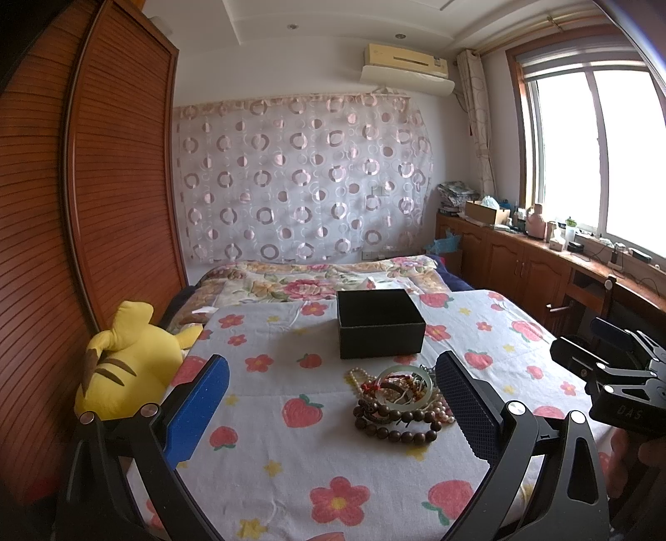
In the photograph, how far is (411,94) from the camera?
72.07 inches

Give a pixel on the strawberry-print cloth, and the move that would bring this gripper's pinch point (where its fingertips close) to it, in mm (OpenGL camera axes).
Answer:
(291, 457), offset (-43, -147, -89)

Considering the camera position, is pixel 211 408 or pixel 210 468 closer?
pixel 211 408

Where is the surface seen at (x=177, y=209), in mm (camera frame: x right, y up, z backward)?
(-1381, 653, -1921)

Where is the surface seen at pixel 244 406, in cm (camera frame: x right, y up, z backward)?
(-11.1, -15.6, -28.3)

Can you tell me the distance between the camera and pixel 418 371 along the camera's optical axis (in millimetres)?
298

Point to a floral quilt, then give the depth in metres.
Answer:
[316,279], 1.392 metres

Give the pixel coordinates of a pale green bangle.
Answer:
[410, 381]

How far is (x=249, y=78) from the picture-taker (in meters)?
1.609

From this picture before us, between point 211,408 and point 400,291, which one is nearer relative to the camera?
point 211,408

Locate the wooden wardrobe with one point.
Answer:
[62,207]

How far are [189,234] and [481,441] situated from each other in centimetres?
242.2

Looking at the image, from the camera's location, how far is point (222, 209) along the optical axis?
6.564ft

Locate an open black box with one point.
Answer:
[380,322]

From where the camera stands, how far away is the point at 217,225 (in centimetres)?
204.2

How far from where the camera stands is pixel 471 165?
80.33 inches

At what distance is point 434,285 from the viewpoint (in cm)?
125.2

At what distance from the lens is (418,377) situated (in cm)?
29.8

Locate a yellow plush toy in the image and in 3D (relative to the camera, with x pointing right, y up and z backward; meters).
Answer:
(124, 366), at (-0.496, -0.199, -0.436)

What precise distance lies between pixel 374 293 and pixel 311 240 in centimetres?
182.7

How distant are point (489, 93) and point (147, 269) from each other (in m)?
2.868

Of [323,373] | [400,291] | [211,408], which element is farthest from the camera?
[400,291]

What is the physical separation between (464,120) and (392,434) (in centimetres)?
280.0
